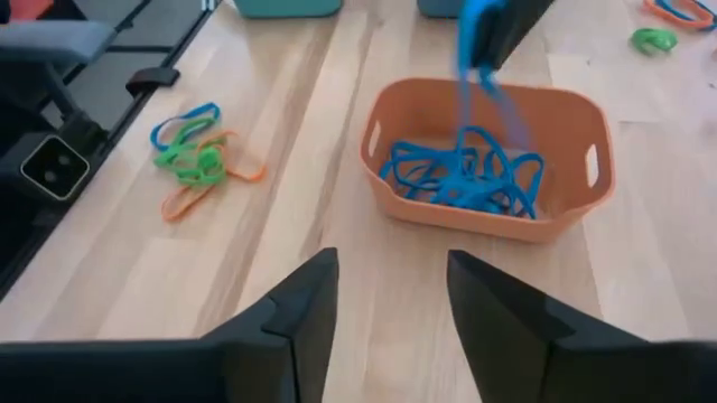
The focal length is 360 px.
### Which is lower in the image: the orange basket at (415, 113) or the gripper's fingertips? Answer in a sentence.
In the image, the gripper's fingertips appear lower than the orange basket at (415, 113).

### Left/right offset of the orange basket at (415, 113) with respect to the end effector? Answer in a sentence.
Lining my fingers up with the orange basket takes a sideways move of 3.4 centimeters to the right.

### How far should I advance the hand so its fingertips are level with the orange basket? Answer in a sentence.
In the gripper's forward direction, the gap from the tips to the orange basket measures 20.6 centimeters.

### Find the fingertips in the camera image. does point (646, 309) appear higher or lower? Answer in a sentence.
In the camera image, point (646, 309) appears lower than the fingertips.

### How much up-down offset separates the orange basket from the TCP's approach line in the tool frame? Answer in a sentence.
In the wrist camera image, the vertical offset of the orange basket from the gripper's pointing line is 2.1 centimeters up.

